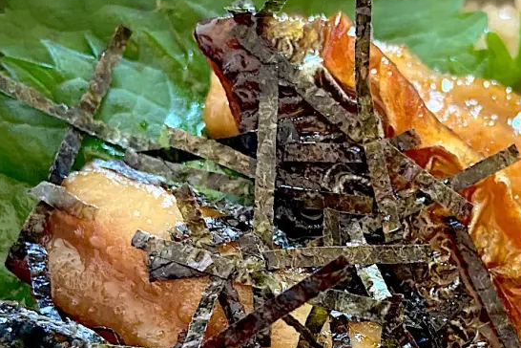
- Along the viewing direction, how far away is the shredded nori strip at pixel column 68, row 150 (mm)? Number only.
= 232
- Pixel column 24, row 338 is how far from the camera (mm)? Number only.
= 209
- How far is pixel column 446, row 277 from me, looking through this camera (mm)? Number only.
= 224
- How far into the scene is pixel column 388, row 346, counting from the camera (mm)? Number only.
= 216
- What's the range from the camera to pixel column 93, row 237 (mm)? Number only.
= 219
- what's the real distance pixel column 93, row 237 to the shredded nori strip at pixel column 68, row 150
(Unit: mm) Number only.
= 19
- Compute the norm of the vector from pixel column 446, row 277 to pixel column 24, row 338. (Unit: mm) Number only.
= 57
